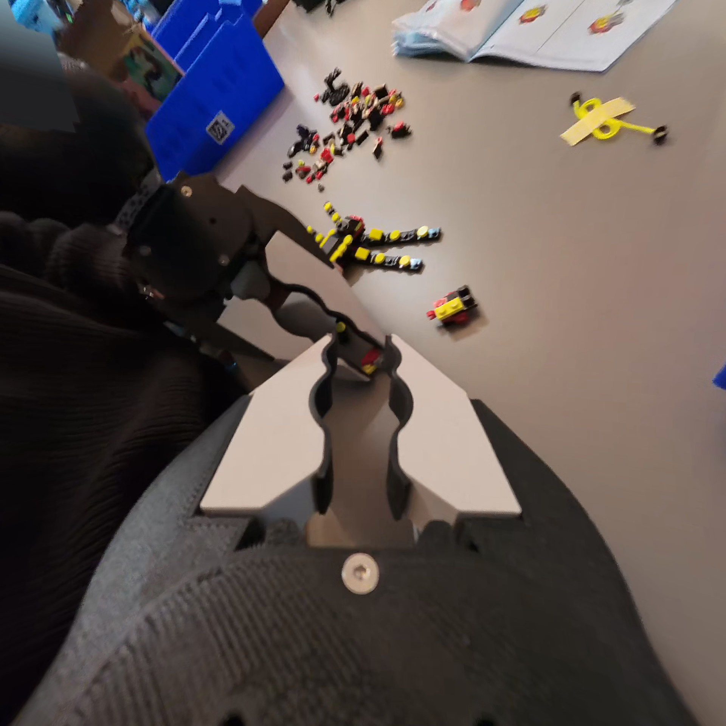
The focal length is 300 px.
Which is nearer to the camera, would you say: the point at (385,50) or the point at (42,199)?
[A] the point at (385,50) [B] the point at (42,199)
[B]
Which is nearer to the camera, would you say: the point at (675,360) or the point at (71,598)?
[A] the point at (71,598) [B] the point at (675,360)
[B]
Which is nearer to the camera, would you say: the point at (665,62) or the point at (394,559)?
[A] the point at (665,62) [B] the point at (394,559)
[B]
